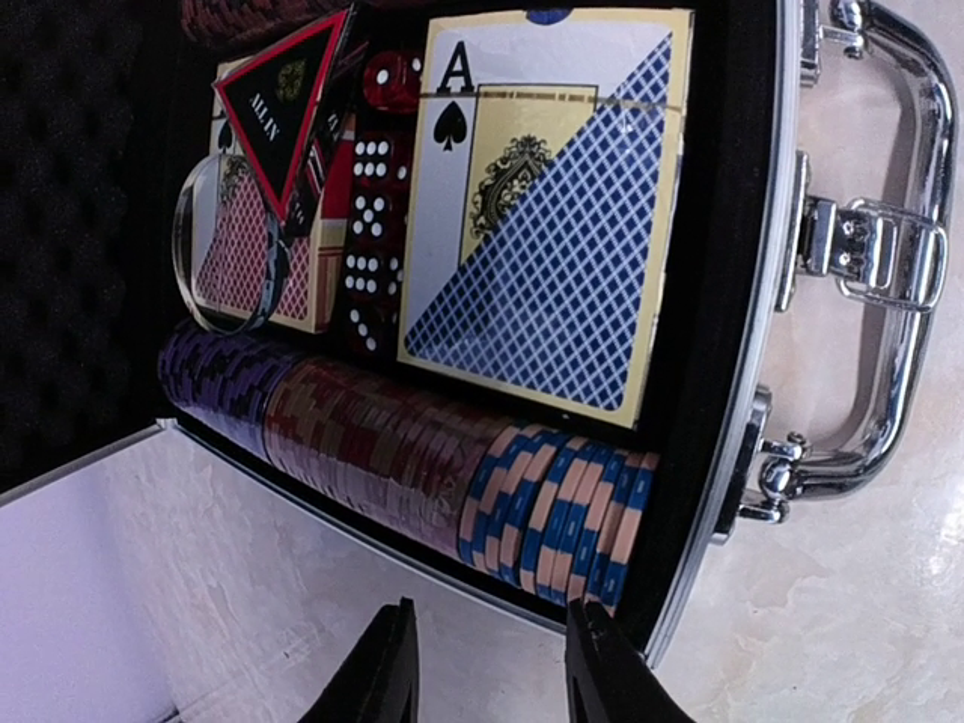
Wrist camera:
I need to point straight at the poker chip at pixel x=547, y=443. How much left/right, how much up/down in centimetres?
1 to the right, 2 up
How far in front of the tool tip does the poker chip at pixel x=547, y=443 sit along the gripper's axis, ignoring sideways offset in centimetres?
3
